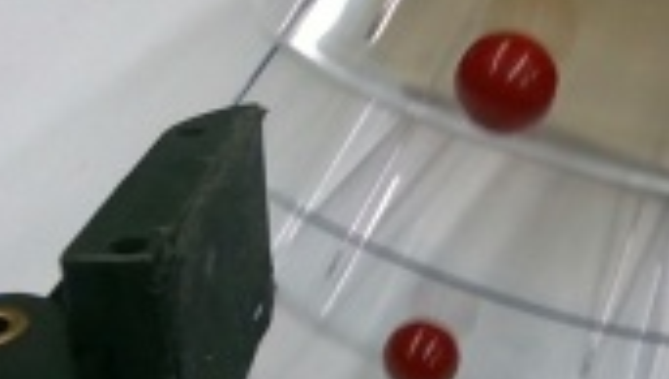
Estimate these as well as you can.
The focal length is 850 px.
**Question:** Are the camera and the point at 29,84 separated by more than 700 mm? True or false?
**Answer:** False

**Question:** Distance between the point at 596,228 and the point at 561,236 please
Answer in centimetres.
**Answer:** approx 1.3 cm

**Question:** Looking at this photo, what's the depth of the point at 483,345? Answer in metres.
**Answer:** Roughly 0.234 m.

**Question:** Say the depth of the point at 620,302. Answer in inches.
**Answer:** Depth: 9.7 in.

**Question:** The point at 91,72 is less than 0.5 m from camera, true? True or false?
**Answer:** True

